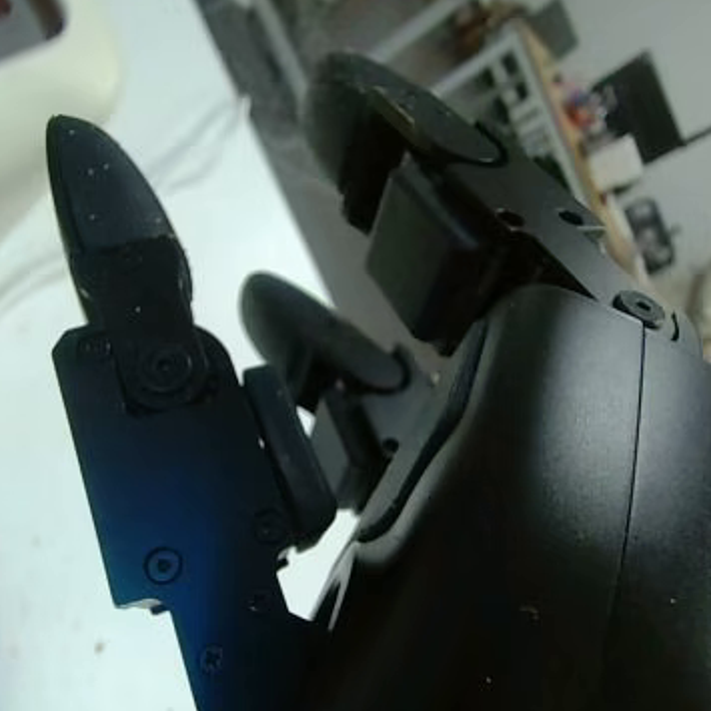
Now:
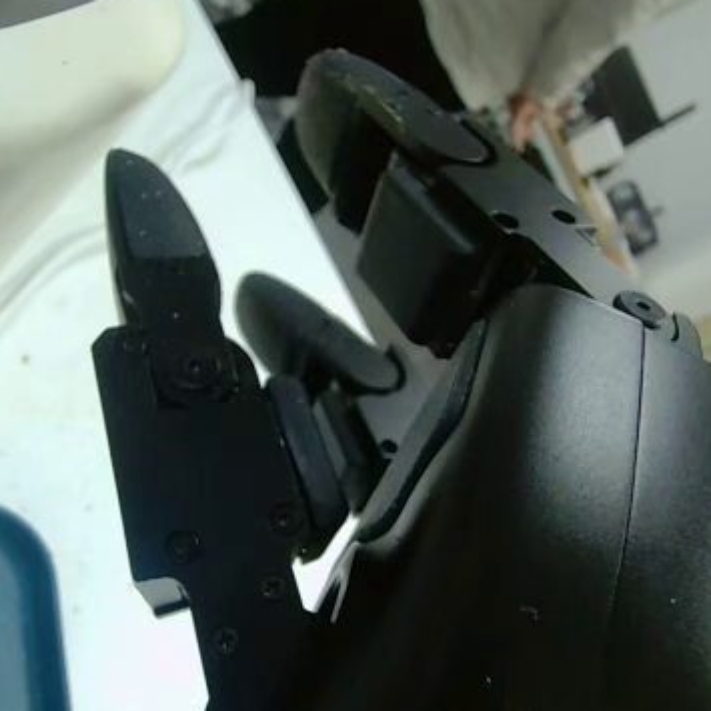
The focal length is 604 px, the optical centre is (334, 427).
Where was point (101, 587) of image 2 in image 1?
[42, 625]
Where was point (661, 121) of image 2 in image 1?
[683, 139]
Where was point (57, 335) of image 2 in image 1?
[18, 361]
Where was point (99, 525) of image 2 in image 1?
[49, 560]
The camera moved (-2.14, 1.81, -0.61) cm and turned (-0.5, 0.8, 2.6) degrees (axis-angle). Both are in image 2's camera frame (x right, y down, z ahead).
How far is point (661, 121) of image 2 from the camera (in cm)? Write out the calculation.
Match in image 1: (683, 139)
Lens distortion: small
With the camera's turn undone = (683, 139) rotated by (0.5, -0.8, -2.6) degrees = (660, 119)
Parallax in y = 119 - 121 = -2 px, too small to triangulate
Depth by eye ≈ 357.5 cm
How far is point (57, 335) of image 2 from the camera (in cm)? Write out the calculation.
Match in image 1: (18, 361)
Lens distortion: small
With the camera's turn undone = (18, 361) rotated by (0.5, -0.8, -2.6) degrees = (4, 370)
Parallax in x = 4 - 57 = -53 px
Pixels from centre = 4 - 334 = -330 px
Depth = (focal length * move right - pixels from centre * move ahead) / parallax = (604 * (-2.14) - (-330) * (-0.61)) / (-53) = (-1292.56 - 201.3) / (-53) = -1493.86 / (-53) = 28.2 cm
